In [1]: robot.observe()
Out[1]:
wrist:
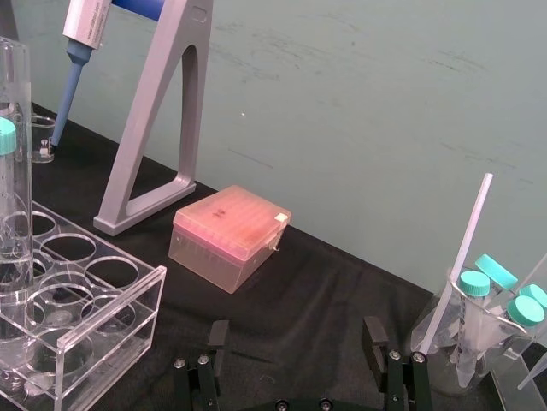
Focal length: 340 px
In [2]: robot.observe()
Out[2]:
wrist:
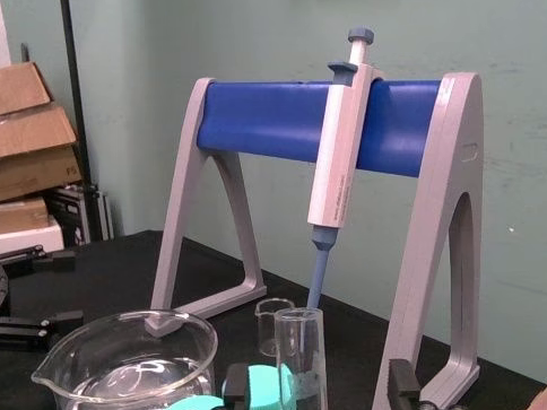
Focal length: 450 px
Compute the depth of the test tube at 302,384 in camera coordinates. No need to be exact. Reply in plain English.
The distance from the camera to the test tube at 302,384 is 15 centimeters.

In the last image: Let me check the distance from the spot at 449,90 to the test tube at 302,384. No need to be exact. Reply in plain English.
The distance separating the spot at 449,90 and the test tube at 302,384 is roughly 22 centimeters.

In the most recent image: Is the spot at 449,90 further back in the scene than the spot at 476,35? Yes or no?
No

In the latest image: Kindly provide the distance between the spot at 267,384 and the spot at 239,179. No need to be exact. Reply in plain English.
The straight-line distance between the spot at 267,384 and the spot at 239,179 is 34 centimeters.

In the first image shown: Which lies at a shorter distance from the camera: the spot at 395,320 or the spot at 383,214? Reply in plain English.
Between the spot at 395,320 and the spot at 383,214, the one that comes first in depth is the spot at 395,320.

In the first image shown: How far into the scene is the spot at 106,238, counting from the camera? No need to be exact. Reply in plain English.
The depth of the spot at 106,238 is 34 centimeters.

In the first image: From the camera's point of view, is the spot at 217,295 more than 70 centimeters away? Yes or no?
No

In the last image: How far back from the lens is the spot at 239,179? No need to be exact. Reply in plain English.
The depth of the spot at 239,179 is 53 centimeters.

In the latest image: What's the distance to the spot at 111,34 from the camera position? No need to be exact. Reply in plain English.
The camera sees the spot at 111,34 at a depth of 149 centimeters.

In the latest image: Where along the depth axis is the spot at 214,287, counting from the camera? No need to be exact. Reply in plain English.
The range from the camera to the spot at 214,287 is 63 centimeters.

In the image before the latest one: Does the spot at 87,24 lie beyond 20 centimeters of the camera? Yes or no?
Yes

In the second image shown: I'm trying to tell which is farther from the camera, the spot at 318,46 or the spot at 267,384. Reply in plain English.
When the spot at 318,46 and the spot at 267,384 are compared by camera distance, the farther is the spot at 318,46.

